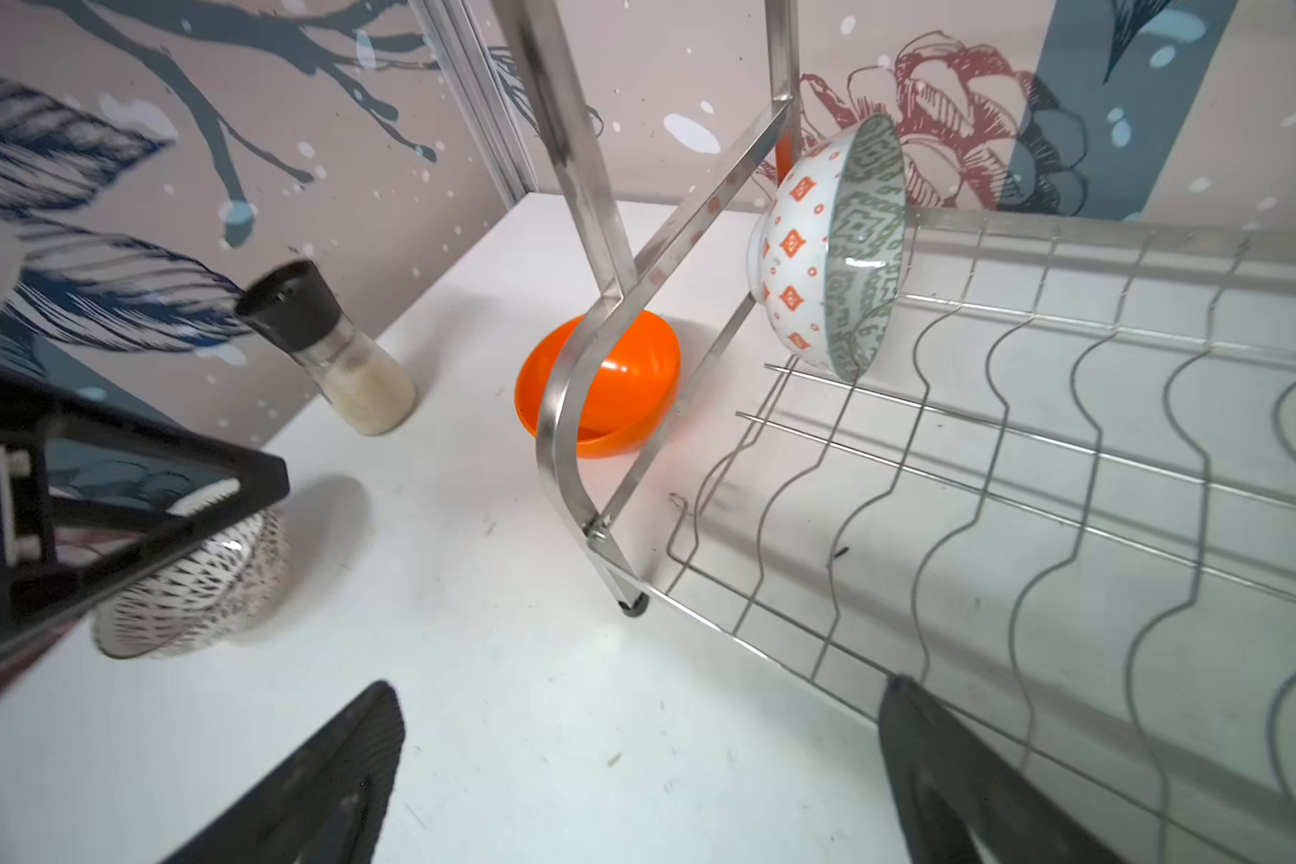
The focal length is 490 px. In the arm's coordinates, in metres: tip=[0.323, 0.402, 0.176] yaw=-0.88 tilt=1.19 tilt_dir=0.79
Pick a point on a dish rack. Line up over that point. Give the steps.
Dish rack: pixel (1035, 523)
Spot straight below the gripper: (723, 797)
Error right in the image ≈ 0.170 m
Error up in the image ≈ 0.100 m
Image right, in the arm's axes = (cos(yaw), sin(yaw)) = (cos(-0.88), sin(-0.88)) = (0.637, -0.771)
Image up, in the arm's axes = (-sin(yaw), cos(yaw)) = (0.771, 0.637)
Move = error right * image right + error up * image up = 0.170 * (0.637, -0.771) + 0.100 * (0.771, 0.637) = (0.185, -0.067) m
Goal = tip + move = (0.323, 0.402) + (0.185, -0.067) = (0.508, 0.335) m
Distance to move = sqrt(0.185^2 + (-0.067)^2) = 0.197 m
Lined up before moving (within 0.02 m)? 0.197 >= 0.02, so no
